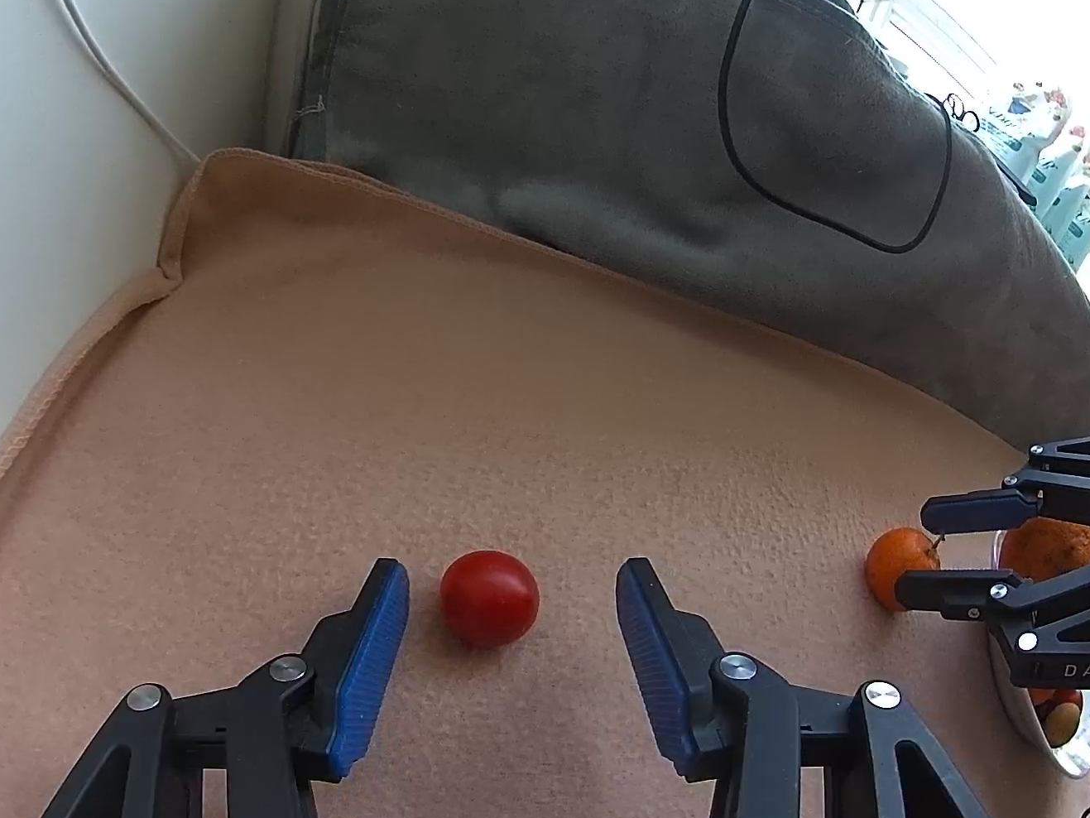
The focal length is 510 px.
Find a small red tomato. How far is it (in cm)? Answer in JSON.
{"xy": [488, 589], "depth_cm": 11.8}
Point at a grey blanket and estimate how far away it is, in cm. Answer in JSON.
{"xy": [516, 61], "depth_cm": 18.8}
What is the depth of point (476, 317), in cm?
20.9
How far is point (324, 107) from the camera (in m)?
0.199
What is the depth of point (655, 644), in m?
0.084
